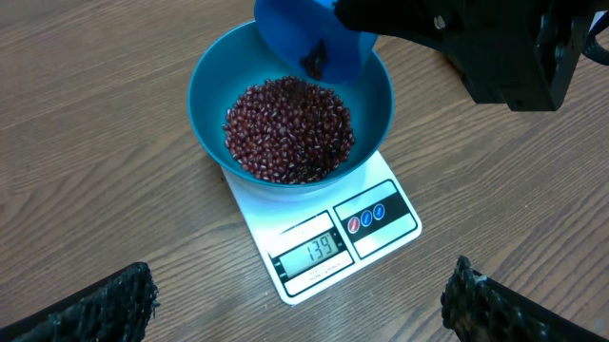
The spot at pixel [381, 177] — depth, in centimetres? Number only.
31.1
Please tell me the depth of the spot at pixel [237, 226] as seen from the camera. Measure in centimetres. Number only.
30.7
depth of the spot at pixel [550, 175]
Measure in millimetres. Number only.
342
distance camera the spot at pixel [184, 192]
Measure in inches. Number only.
12.5
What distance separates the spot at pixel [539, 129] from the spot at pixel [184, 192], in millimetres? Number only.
413
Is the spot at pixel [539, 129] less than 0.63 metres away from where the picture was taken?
Yes.
